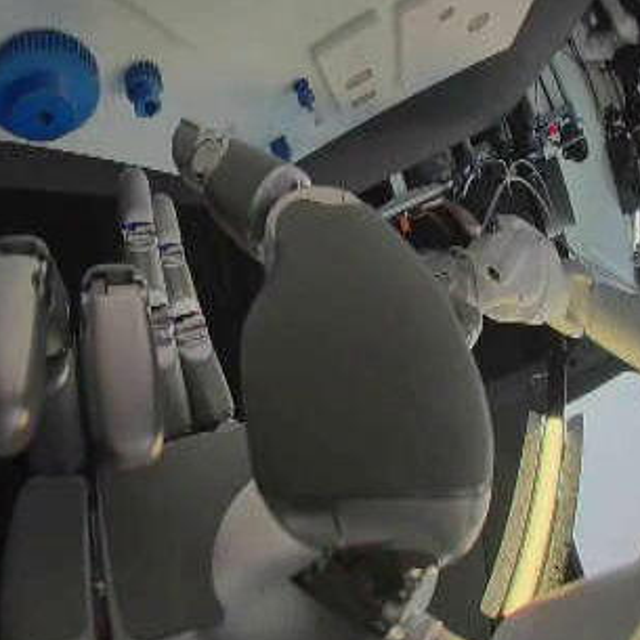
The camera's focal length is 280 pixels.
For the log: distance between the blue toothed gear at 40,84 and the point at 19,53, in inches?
0.6
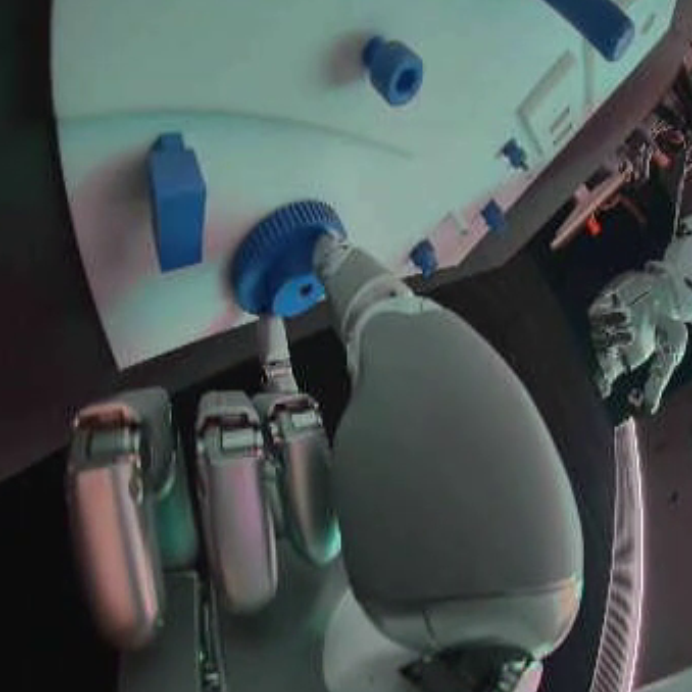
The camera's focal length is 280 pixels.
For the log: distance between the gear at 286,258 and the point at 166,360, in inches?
4.0
